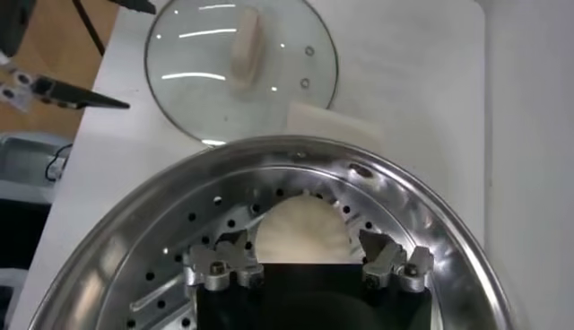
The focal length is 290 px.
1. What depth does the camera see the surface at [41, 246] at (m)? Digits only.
0.353
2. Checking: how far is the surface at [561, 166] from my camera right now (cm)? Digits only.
35.7
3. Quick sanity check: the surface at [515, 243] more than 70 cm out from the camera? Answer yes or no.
no
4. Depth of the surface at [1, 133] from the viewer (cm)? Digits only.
85.0
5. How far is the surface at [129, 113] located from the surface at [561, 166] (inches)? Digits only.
22.0
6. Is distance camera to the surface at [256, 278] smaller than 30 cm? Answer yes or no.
yes
